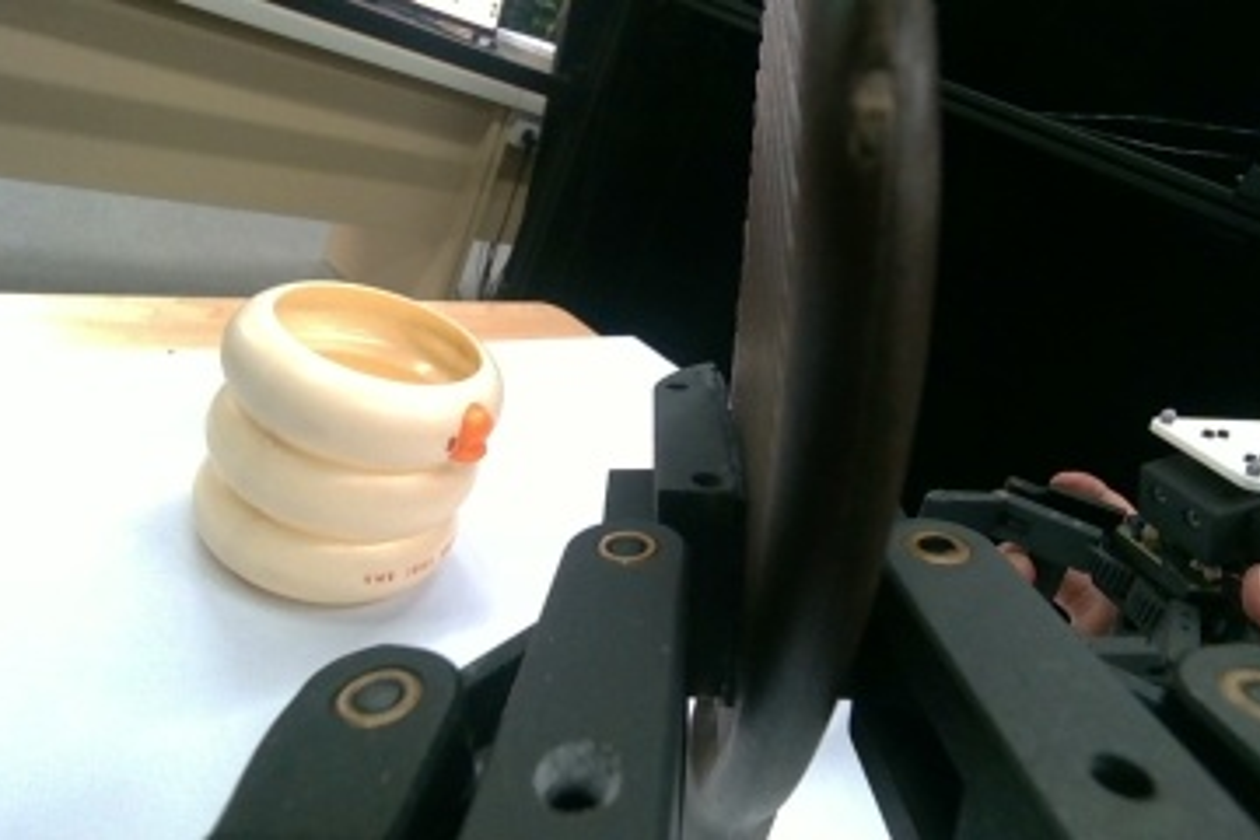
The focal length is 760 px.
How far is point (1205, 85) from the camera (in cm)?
101.4
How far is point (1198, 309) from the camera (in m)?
1.02
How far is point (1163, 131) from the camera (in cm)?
104.6
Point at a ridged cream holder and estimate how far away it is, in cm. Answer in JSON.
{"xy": [351, 421], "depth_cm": 25.3}
